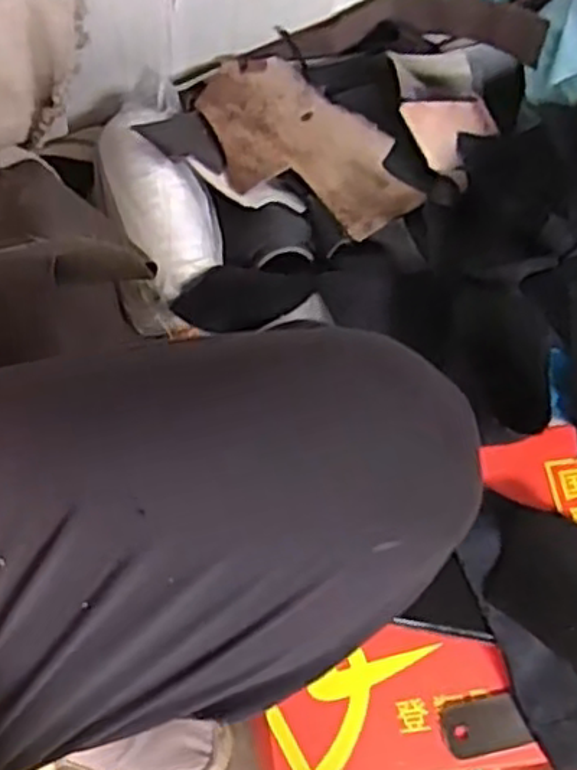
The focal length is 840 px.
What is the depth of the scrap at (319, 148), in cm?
61.0
